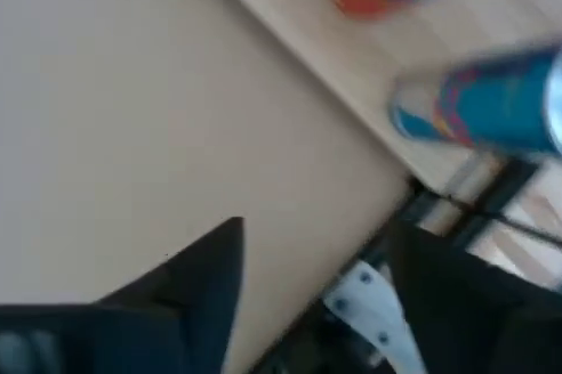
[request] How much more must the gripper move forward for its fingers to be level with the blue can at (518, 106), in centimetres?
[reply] ~5.4 centimetres
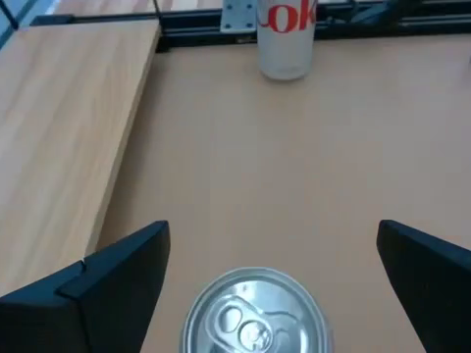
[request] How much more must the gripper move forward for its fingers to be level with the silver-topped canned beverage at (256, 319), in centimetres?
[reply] ~0.7 centimetres
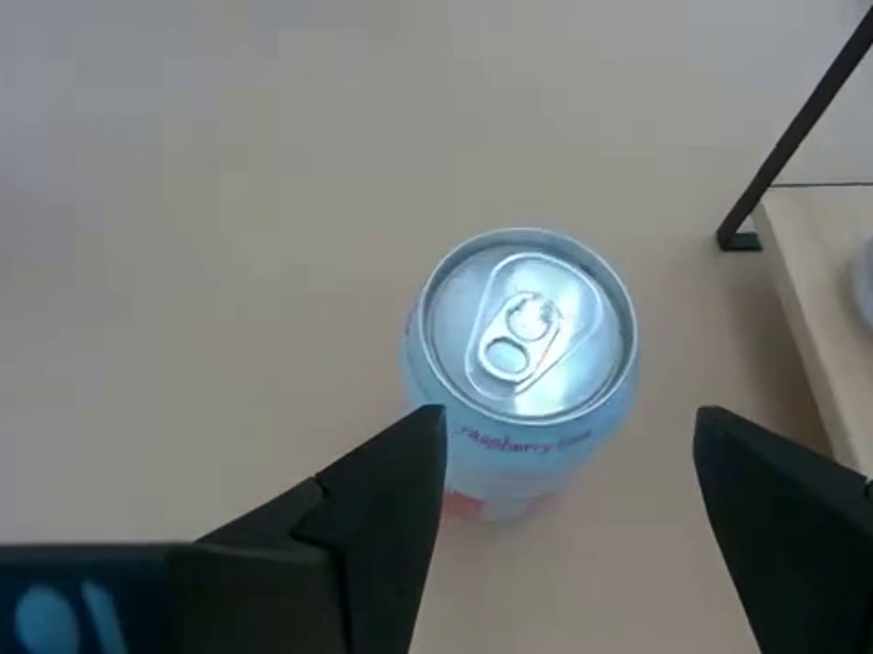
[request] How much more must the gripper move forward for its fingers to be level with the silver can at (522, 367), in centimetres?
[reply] ~3.0 centimetres
